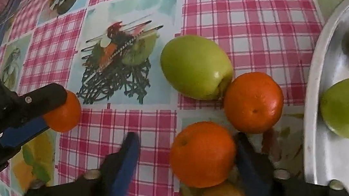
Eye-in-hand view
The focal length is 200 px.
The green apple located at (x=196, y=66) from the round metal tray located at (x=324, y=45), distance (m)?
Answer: 0.082m.
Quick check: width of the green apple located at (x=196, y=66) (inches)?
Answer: 2.0in.
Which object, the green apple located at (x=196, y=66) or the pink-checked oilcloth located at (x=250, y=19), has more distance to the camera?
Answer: The pink-checked oilcloth.
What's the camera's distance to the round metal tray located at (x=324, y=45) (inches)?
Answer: 3.8in.
